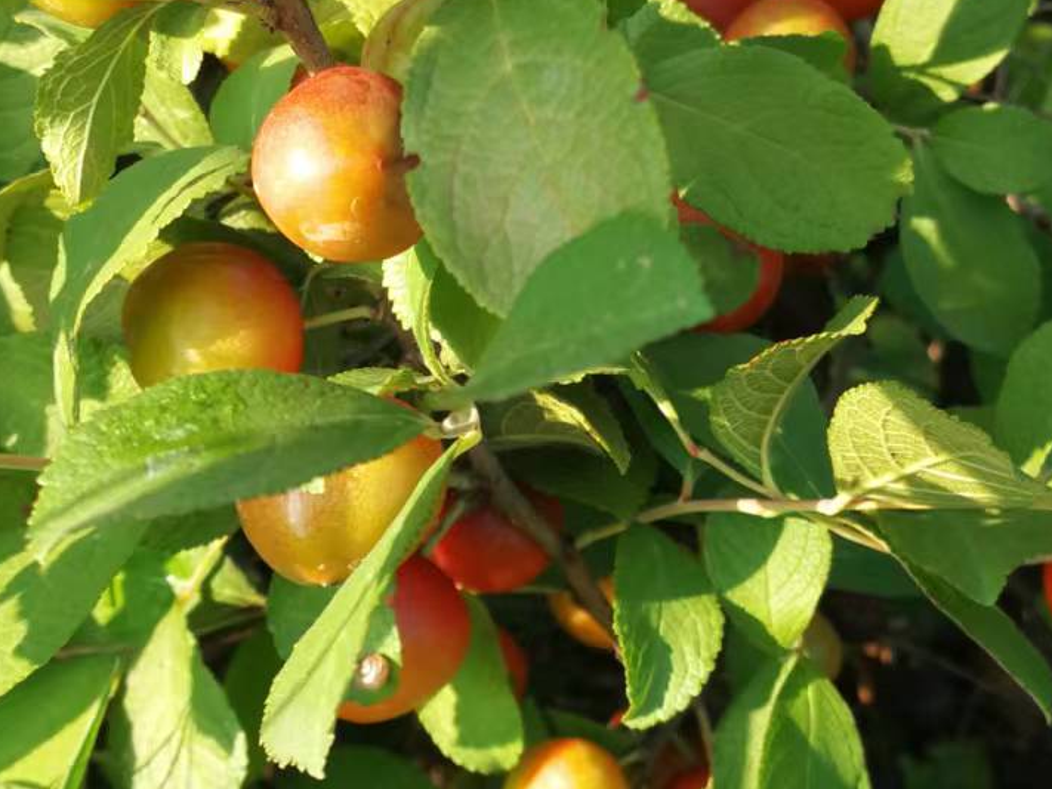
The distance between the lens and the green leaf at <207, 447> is 269 mm.
